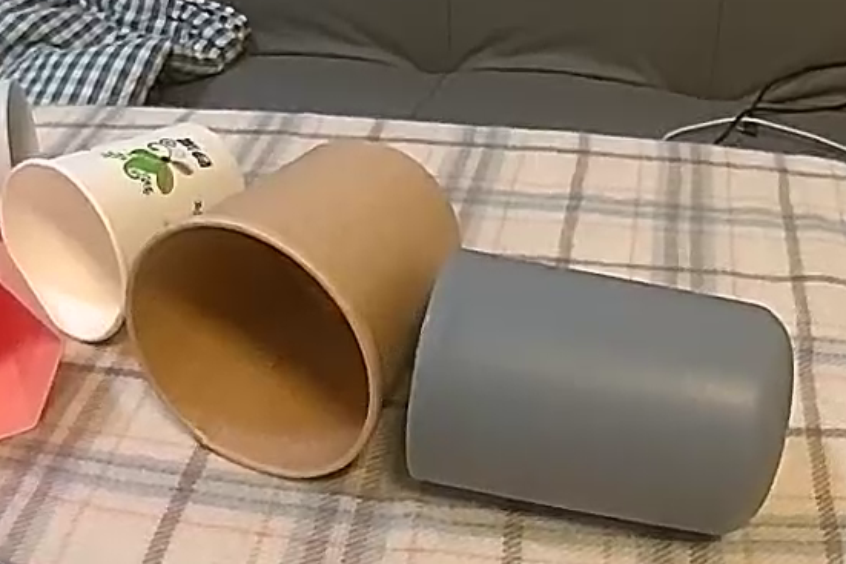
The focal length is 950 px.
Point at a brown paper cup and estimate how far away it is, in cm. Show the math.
Location: (277, 314)
Opposite edges: (217, 452), (342, 142)
Span in pixels = √((342 − 217)² + (452 − 142)²) = 334 px
Real span ≈ 10.9 cm
Distance from the camera = focal length × real span ÷ span in pixels = 950 × 10.9 ÷ 334 = 31.0 cm
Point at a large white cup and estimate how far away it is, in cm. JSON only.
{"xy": [82, 217], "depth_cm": 32.8}
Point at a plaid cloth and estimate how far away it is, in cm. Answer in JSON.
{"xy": [89, 37], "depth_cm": 95.9}
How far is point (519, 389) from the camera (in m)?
0.25
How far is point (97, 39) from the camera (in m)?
0.96
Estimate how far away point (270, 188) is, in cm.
28.0
